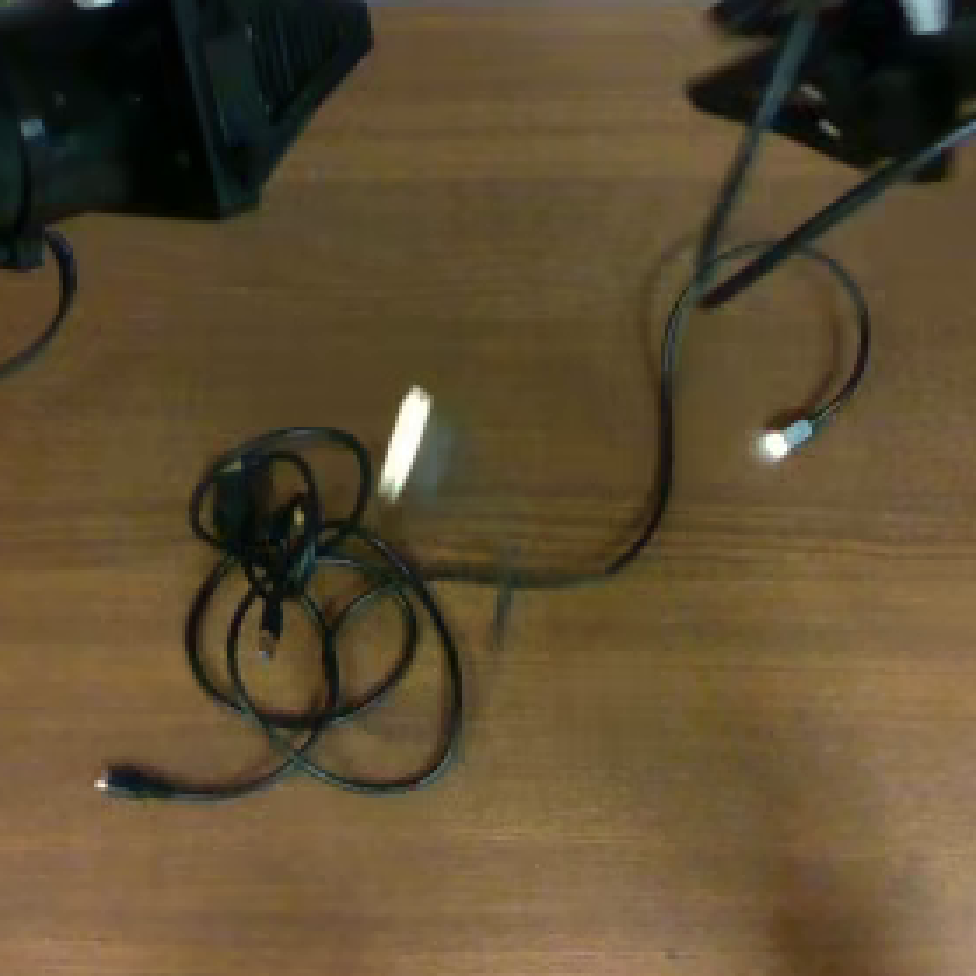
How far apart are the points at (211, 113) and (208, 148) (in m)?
0.009
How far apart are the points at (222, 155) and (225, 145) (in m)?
0.003
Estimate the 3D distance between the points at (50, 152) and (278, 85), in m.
0.100
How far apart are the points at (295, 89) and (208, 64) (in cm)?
7.4
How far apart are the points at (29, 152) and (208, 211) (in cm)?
4.7
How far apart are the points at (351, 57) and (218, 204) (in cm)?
9.9
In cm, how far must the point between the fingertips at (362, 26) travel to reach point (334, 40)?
1.4
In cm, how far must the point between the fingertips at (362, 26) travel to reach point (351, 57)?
1.5
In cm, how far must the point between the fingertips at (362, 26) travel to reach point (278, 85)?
3.6
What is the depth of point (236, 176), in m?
0.408
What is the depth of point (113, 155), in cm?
41.1
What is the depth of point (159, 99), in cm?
41.0
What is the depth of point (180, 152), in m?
0.413
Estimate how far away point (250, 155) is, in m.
0.410
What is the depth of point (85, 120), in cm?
40.1
